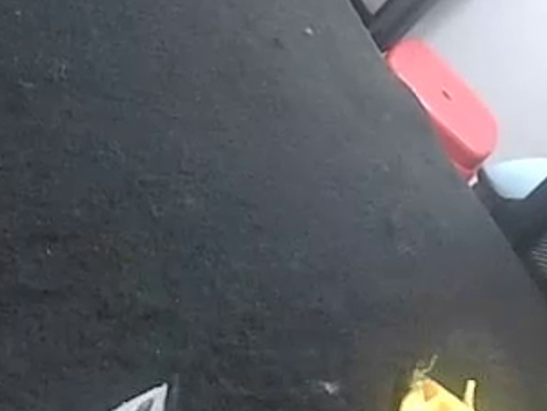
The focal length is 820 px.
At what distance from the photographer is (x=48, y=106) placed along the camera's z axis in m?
0.287

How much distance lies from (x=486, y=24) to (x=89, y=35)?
133.0cm

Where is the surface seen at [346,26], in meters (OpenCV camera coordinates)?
(0.042, -0.103, 0.487)

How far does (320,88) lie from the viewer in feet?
1.383

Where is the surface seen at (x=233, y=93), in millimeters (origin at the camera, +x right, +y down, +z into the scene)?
(-18, -49, 366)

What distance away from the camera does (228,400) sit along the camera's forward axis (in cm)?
25.6

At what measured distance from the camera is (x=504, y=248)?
444 mm

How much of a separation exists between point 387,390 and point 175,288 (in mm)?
95

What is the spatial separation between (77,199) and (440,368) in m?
0.166

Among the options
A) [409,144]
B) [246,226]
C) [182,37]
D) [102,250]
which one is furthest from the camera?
[409,144]

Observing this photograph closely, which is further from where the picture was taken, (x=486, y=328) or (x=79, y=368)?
(x=486, y=328)

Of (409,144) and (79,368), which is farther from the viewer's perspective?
(409,144)

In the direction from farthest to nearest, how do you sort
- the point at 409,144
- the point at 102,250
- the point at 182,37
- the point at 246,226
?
the point at 409,144 → the point at 182,37 → the point at 246,226 → the point at 102,250

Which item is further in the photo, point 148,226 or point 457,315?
point 457,315

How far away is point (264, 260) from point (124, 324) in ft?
0.248

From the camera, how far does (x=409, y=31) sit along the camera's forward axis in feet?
5.375

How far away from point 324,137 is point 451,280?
3.57 inches

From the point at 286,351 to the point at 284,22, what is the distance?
21.1cm

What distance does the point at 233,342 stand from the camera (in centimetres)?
27.3

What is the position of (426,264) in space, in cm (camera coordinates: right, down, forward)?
(7.1, 2.7, 38.3)

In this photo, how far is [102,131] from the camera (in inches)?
11.67

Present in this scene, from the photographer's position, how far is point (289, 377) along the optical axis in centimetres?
28.1

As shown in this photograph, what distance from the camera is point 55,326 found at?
23.3 centimetres
